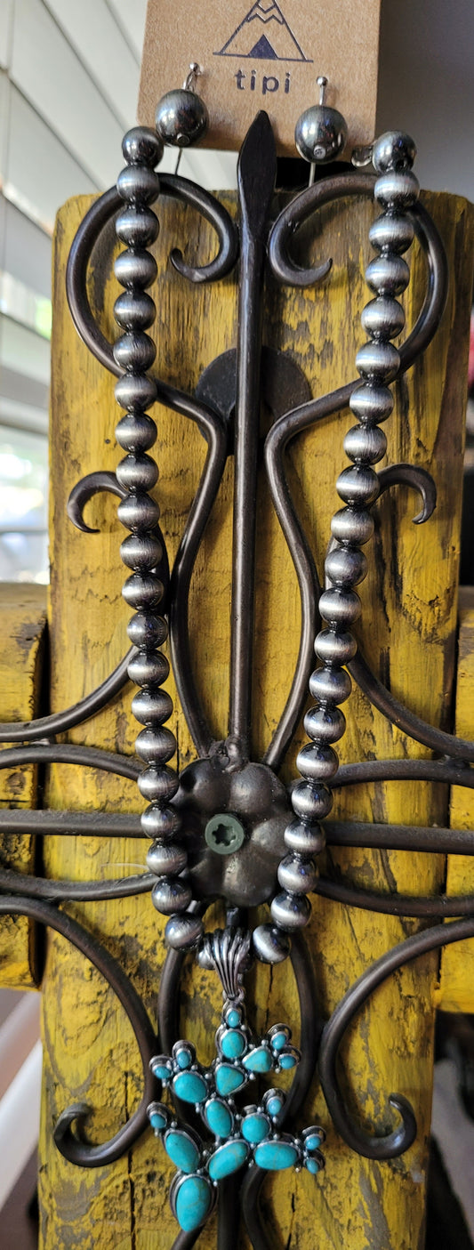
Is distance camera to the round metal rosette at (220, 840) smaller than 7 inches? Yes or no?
no
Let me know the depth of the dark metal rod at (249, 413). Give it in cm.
27.4 centimetres
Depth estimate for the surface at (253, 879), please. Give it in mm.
281 millimetres
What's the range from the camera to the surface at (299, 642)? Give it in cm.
29.1 centimetres
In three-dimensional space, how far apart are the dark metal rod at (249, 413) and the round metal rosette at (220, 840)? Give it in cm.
12.3 centimetres
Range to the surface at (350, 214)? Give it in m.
0.277 metres
